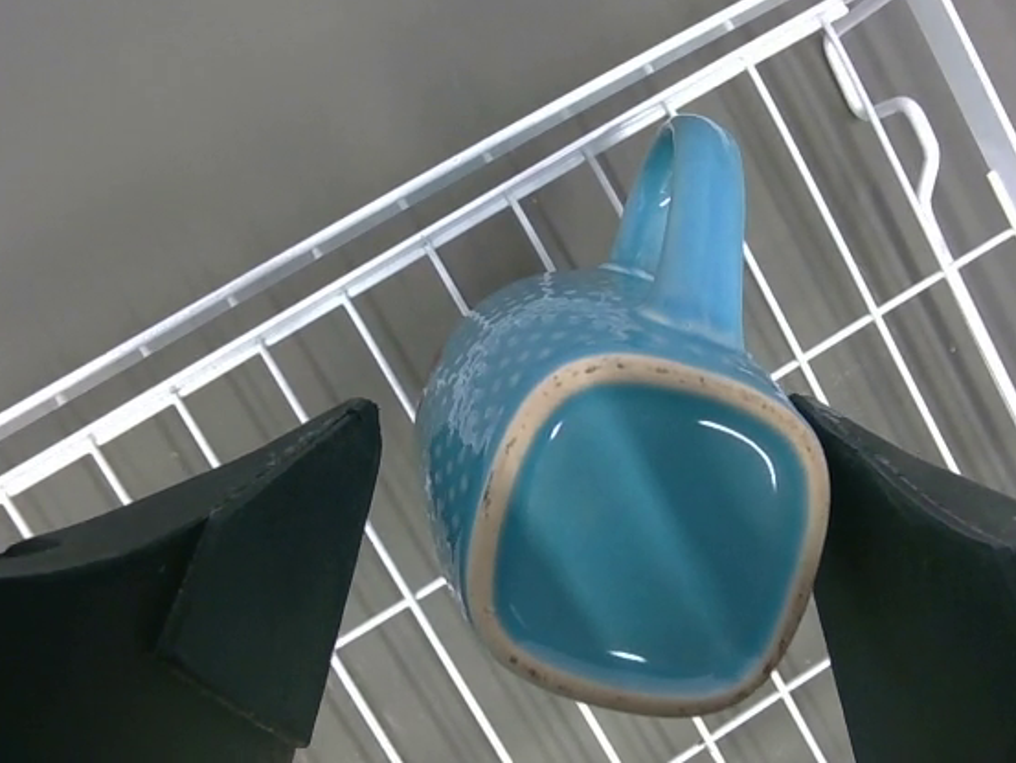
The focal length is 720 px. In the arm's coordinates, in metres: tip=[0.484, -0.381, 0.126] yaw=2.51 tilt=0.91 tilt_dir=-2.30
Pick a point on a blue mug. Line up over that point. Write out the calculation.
Blue mug: pixel (627, 486)
Spot straight below the gripper: (578, 415)
Error right in the picture ≈ 0.001 m
Error up in the picture ≈ -0.005 m
Picture right, in the arm's axes = (cos(yaw), sin(yaw)) = (cos(2.51), sin(2.51)) = (-0.807, 0.590)
Picture up, in the arm's axes = (-sin(yaw), cos(yaw)) = (-0.590, -0.807)
Move = error right × picture right + error up × picture up = 0.001 × (-0.807, 0.590) + (-0.005) × (-0.590, -0.807) = (0.002, 0.005) m
New position = tip + move = (0.484, -0.381) + (0.002, 0.005) = (0.486, -0.376) m
Distance to move = √(0.002² + 0.005²) = 0.005 m
Already lined up (within 0.02 m)? 0.005 < 0.02, so yes
